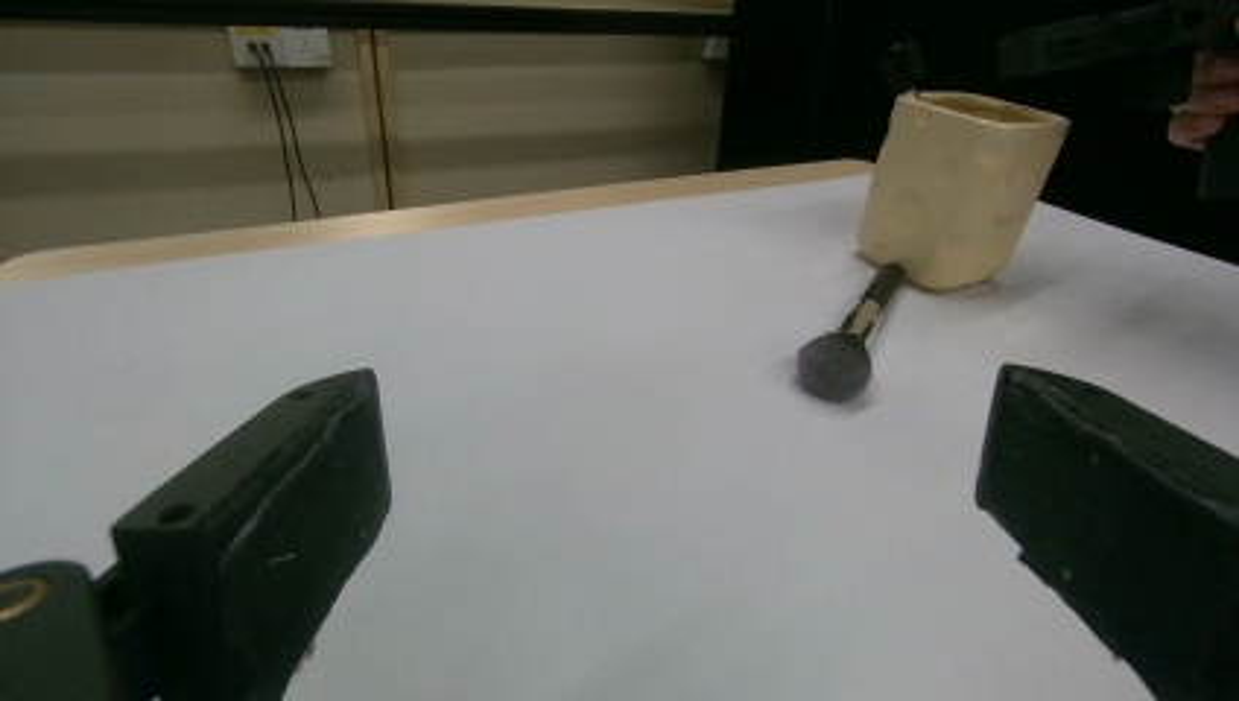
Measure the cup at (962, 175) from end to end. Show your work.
Actual size ≈ 13.5 cm
Opposite edges: (927, 288), (986, 99)
Size in the image = √((986 - 927)² + (288 - 99)²) = 198 px
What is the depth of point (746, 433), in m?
0.275
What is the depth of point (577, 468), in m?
0.248
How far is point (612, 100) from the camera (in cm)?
167.8
